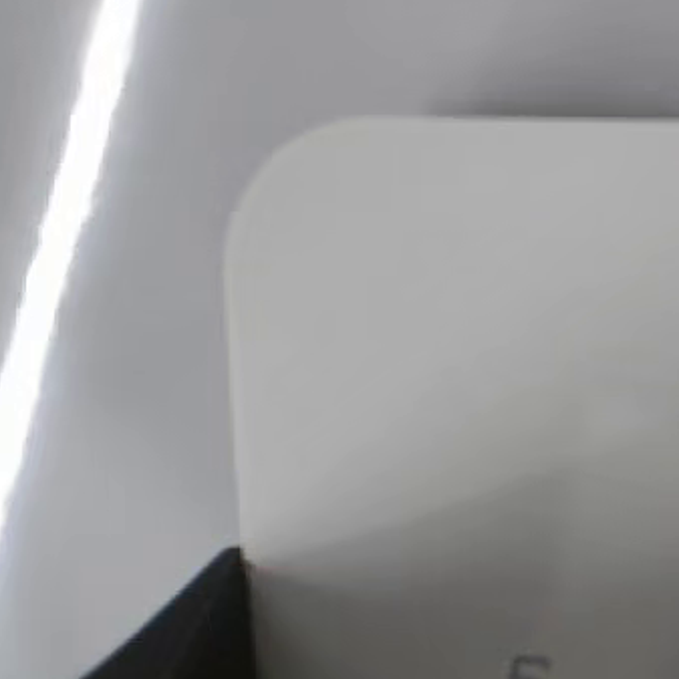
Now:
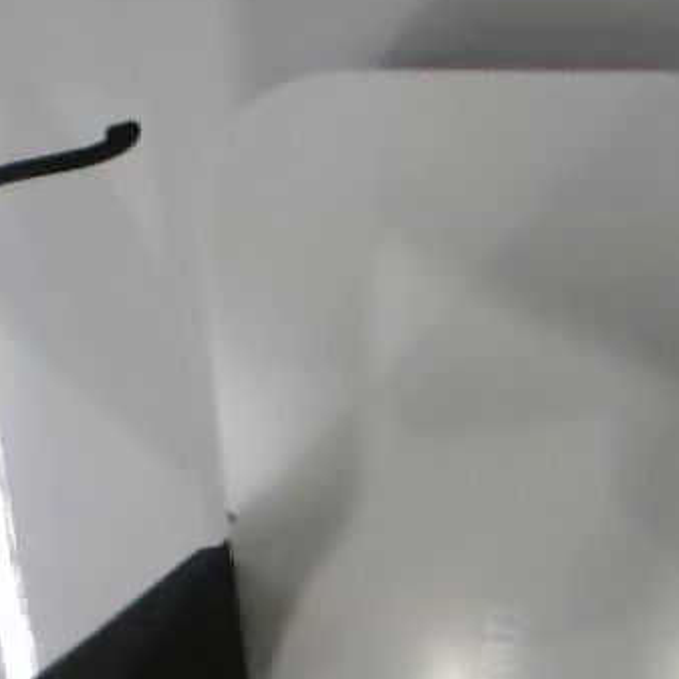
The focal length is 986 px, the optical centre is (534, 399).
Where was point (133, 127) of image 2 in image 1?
out of view
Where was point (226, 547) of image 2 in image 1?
on the gripper
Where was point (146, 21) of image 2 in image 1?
out of view
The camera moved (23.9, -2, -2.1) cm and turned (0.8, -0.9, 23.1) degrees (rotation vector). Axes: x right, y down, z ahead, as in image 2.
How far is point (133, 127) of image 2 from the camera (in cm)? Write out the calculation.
In image 1: out of view, so can't triangulate
Depth ≈ 12.3 cm
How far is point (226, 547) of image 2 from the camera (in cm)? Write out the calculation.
In image 1: it moves with the camera, so can't triangulate
Depth ≈ 11.3 cm
